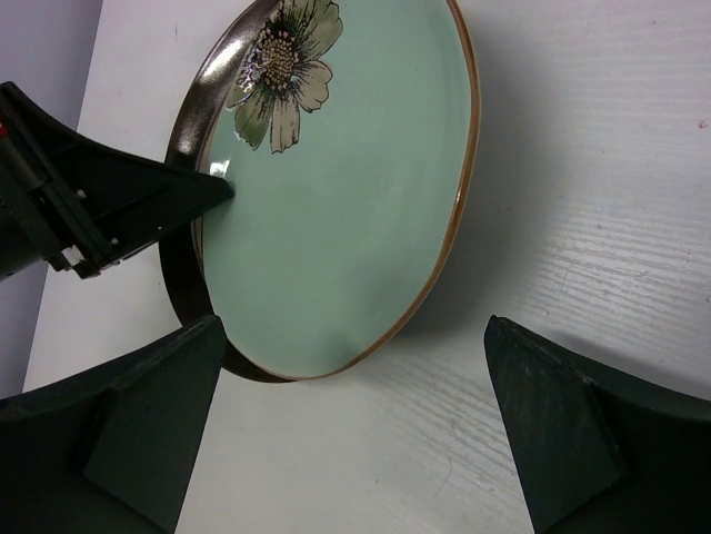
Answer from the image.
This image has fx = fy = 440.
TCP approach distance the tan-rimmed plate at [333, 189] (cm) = 8.7
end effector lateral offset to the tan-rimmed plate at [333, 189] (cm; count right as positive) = -0.9
